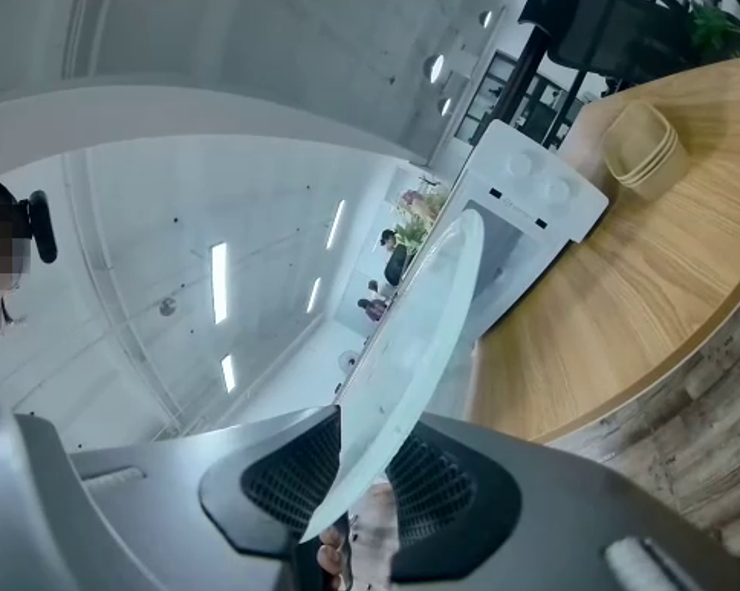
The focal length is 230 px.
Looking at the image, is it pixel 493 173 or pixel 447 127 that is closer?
pixel 493 173

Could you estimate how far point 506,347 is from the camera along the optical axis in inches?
17.08

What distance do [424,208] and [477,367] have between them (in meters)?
0.390

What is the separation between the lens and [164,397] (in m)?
2.917

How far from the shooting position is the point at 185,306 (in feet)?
9.337

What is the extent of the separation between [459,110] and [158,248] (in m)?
7.270

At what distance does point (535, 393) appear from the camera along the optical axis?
0.935 feet

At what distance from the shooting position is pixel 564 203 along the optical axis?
305 millimetres

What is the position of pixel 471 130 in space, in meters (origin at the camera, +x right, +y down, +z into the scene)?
(2.794, -4.547, 5.263)

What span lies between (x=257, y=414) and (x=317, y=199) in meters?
4.871

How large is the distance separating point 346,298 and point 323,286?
715 millimetres

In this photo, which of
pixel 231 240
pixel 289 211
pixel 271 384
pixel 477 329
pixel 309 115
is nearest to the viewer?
pixel 477 329

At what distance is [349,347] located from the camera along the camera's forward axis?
6034 mm

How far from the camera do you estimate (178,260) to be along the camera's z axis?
2.470m

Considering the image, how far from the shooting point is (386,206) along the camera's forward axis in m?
5.334

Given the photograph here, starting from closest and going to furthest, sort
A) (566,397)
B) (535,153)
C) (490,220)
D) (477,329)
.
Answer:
(566,397)
(535,153)
(477,329)
(490,220)

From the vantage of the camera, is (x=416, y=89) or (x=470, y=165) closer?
(x=470, y=165)

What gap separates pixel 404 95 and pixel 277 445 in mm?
5552

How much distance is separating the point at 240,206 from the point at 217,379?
3490mm

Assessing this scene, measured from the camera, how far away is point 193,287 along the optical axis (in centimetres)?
286.7

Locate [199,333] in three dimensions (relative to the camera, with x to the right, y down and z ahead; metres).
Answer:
(-2.817, 0.631, 3.287)

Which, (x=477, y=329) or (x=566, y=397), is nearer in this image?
(x=566, y=397)

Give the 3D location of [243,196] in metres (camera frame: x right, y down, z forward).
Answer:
(-1.816, -1.435, 2.940)
